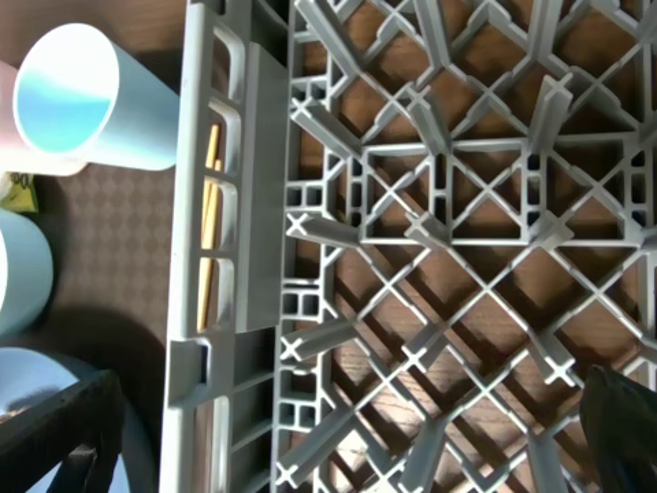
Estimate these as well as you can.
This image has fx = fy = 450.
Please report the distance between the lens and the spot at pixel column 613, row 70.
It's roughly 21.8 cm from the lens.
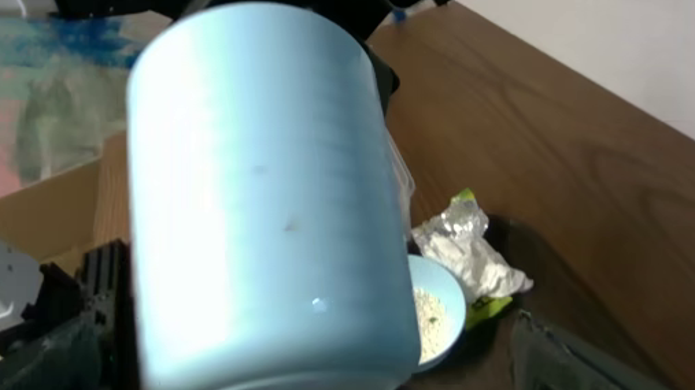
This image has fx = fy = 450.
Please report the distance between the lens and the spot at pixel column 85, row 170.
It's roughly 92.7 cm from the lens.
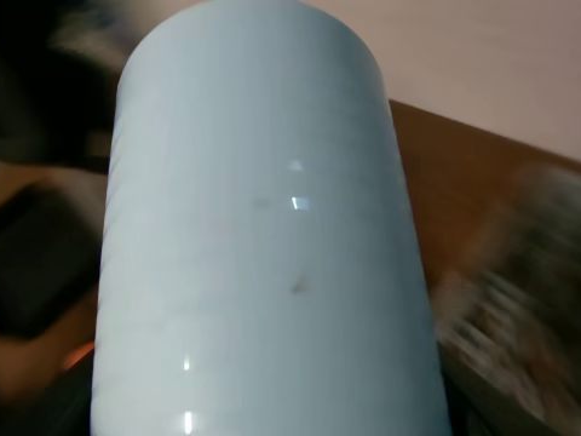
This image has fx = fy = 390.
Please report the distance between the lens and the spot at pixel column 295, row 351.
It's roughly 5.9 cm from the lens.
